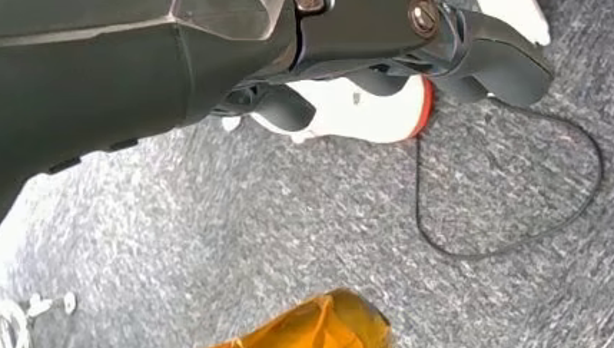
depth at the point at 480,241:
66.5cm
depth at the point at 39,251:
151.8cm
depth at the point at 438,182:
72.3cm
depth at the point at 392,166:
78.0cm
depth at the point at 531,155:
64.1cm
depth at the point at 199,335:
100.6cm
